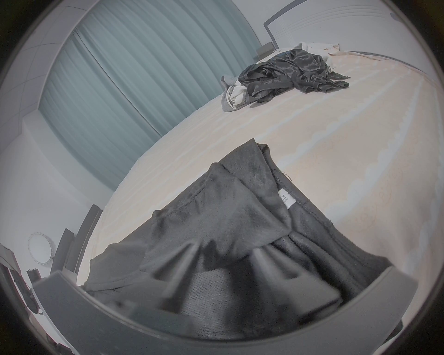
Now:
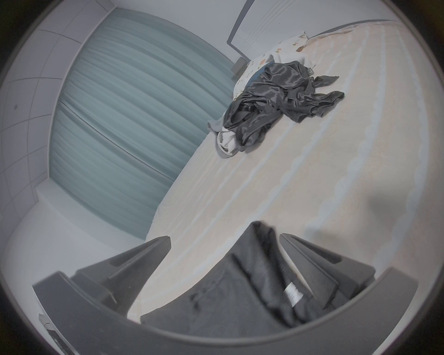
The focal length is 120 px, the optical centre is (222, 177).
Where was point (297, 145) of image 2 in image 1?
[298, 106]
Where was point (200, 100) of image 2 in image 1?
[216, 67]
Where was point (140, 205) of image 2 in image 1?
[120, 154]
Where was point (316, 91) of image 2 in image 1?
[330, 77]
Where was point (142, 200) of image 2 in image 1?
[124, 149]
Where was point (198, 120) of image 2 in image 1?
[206, 85]
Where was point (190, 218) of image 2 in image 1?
[166, 160]
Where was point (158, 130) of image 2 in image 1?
[163, 81]
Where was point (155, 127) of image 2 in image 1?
[161, 77]
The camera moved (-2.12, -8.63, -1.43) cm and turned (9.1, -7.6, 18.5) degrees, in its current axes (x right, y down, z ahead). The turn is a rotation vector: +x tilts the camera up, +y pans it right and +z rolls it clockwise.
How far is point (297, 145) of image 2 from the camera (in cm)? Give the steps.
In image 1: (298, 106)
Lens distortion: too large to triangulate
Depth ≈ 19.7 cm
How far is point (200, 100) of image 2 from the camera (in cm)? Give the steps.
In image 1: (216, 67)
Lens distortion: too large to triangulate
Depth ≈ 128.4 cm
